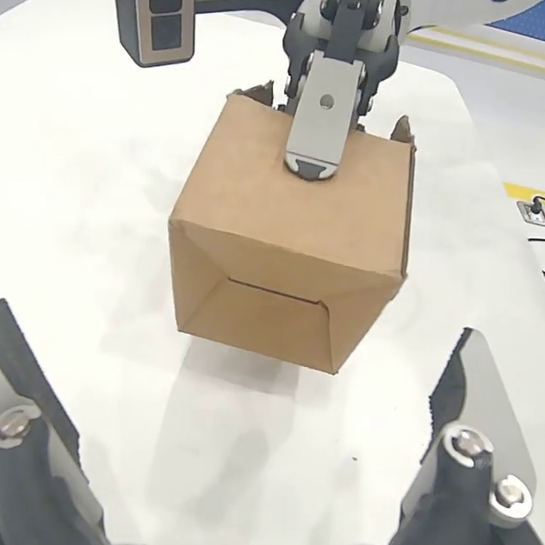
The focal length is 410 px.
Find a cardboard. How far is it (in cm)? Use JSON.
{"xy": [286, 268], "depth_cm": 14.3}
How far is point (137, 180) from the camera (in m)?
0.320
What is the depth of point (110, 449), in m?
0.193
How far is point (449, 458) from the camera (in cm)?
8.0
